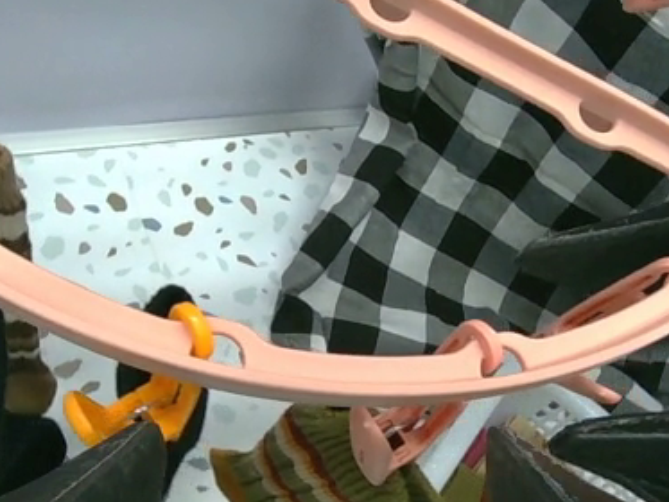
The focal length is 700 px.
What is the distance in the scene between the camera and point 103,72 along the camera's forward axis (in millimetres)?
579

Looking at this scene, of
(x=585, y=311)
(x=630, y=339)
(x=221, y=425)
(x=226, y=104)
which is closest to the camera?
(x=630, y=339)

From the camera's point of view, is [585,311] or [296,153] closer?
[585,311]

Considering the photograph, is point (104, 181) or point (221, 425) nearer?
point (221, 425)

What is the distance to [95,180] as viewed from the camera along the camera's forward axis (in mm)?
580

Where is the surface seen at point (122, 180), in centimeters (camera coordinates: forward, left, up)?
(58.9, 17.3, 5.7)

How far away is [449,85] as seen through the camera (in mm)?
566

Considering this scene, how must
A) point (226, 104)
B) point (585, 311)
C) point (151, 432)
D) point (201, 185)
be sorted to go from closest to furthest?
point (151, 432) → point (585, 311) → point (201, 185) → point (226, 104)

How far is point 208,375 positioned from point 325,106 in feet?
2.023

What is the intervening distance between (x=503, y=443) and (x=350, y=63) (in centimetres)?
61.2

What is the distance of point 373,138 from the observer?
2.022 ft

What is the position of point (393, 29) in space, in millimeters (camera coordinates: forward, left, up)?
(172, -14, 52)

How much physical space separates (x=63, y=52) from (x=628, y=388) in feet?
1.782

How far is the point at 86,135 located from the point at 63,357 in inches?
8.01

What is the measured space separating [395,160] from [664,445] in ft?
1.476

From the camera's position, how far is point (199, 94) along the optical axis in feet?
2.120

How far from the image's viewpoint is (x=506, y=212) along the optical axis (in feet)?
2.052

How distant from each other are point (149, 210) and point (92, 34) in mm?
137

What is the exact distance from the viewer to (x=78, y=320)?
0.135 meters

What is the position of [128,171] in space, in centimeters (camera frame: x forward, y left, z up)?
(59.6, 17.1, 6.5)

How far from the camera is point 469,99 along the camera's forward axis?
56.5 centimetres

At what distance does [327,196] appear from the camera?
0.609m
